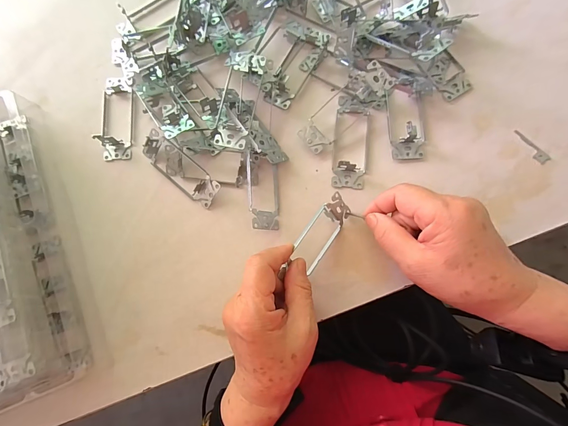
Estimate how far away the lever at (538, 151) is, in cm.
30.7
